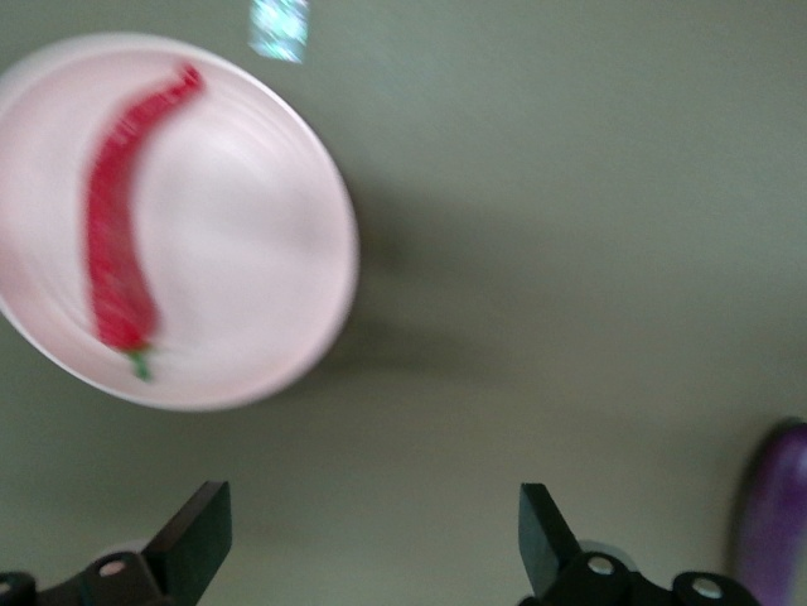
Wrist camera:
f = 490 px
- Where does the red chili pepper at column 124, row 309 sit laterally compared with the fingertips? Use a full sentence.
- The horizontal offset in the image from the tool tip to the red chili pepper at column 124, row 309 is 15.4 cm left.
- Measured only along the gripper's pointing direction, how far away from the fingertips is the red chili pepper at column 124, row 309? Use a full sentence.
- The forward offset of the red chili pepper at column 124, row 309 from the gripper's fingertips along the tool axis is 12.2 cm.
